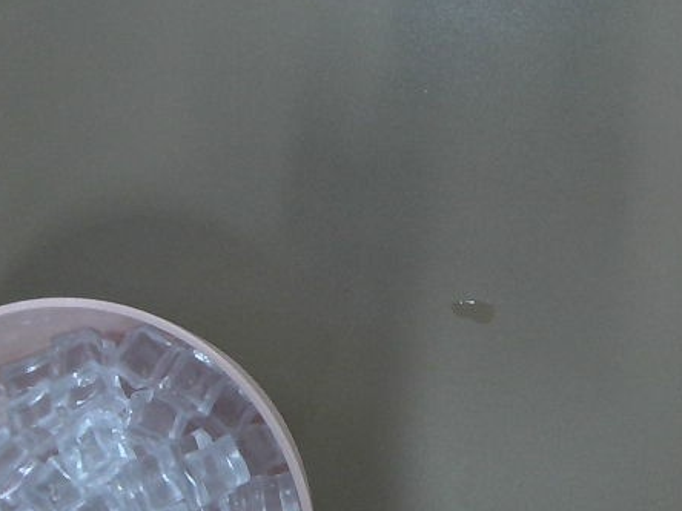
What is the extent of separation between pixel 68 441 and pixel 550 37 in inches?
11.97

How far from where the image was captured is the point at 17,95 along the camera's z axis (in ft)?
1.303

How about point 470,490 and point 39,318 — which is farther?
point 470,490

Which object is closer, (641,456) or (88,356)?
(88,356)

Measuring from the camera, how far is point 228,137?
1.252 ft

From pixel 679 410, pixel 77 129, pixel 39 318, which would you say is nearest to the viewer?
pixel 39 318

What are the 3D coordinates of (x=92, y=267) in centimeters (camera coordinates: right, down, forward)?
(-13.3, 0.7, 38.9)

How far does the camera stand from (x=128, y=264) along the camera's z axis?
1.267 feet

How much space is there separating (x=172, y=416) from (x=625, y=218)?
0.785 ft

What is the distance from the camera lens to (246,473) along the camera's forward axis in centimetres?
31.6

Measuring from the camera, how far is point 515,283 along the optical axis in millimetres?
360

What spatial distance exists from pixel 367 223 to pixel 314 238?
2.9 centimetres

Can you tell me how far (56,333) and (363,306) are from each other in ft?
0.478

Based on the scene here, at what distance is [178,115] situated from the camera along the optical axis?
1.264 feet

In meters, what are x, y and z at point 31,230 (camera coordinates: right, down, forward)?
(-0.167, -0.013, 0.393)

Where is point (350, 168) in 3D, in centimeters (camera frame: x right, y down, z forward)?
(0.5, -4.6, 37.3)

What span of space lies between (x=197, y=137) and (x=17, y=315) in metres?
0.136

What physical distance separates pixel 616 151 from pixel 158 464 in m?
0.267

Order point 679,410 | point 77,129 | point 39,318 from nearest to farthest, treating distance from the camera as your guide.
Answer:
point 39,318, point 679,410, point 77,129

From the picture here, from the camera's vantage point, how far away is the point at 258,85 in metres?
0.381

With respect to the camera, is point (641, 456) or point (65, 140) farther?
point (65, 140)

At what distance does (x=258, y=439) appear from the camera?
1.046ft

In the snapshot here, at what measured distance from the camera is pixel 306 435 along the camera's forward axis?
37.0cm
